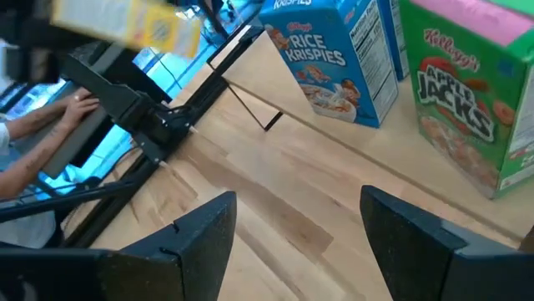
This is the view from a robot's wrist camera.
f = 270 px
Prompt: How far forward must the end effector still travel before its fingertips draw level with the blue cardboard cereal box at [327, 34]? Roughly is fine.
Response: The blue cardboard cereal box at [327, 34]: 10 centimetres.

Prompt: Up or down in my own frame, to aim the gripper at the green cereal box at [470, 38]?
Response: Move the gripper up.

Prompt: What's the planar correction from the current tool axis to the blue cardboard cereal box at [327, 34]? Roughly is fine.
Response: Shift 3 centimetres right and 7 centimetres up.

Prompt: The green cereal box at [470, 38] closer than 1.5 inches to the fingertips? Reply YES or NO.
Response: NO

